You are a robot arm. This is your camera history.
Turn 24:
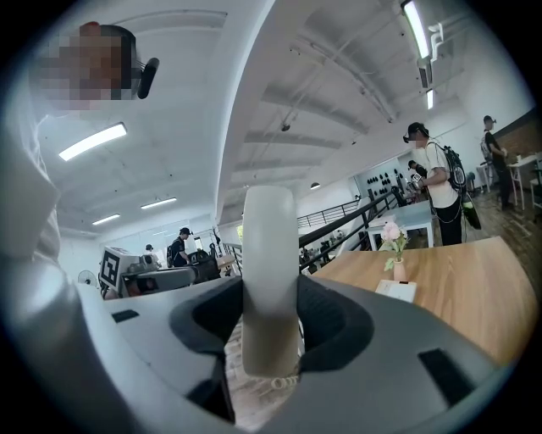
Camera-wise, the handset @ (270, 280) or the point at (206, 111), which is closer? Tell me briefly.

Should be the handset @ (270, 280).

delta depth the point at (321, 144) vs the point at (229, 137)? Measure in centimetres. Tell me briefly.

The gap is 374cm.

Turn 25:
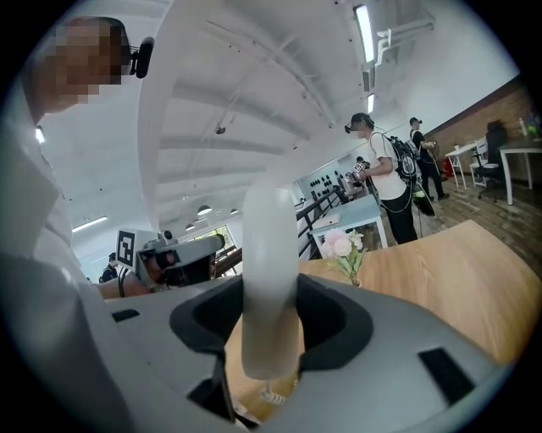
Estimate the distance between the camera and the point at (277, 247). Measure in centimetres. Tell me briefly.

The camera is 9cm from the point at (277, 247).

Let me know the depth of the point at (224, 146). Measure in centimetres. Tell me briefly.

Estimated at 367cm.

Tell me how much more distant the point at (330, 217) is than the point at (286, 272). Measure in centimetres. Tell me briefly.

Roughly 137cm.

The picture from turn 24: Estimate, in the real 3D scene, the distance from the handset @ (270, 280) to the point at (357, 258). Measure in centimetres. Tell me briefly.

approx 106cm

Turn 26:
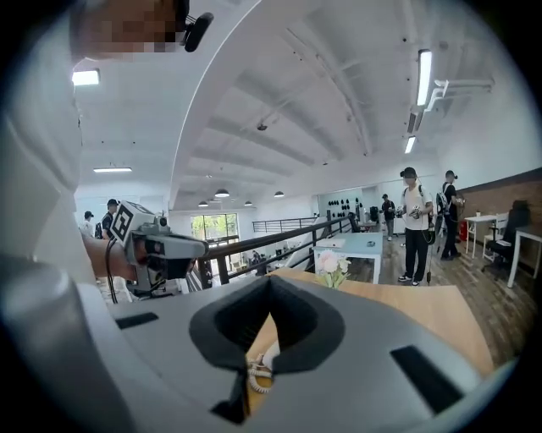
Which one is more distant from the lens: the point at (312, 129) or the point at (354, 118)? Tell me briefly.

I'd go with the point at (312, 129).

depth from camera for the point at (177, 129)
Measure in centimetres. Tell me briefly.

About 251cm from the camera.

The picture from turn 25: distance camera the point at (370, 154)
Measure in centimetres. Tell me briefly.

99cm from the camera.

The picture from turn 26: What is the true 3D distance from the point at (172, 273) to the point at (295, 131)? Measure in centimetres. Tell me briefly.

I get 450cm.

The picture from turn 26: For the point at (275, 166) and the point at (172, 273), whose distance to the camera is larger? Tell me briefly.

the point at (275, 166)

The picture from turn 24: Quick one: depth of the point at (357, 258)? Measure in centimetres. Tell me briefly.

The depth is 84cm.

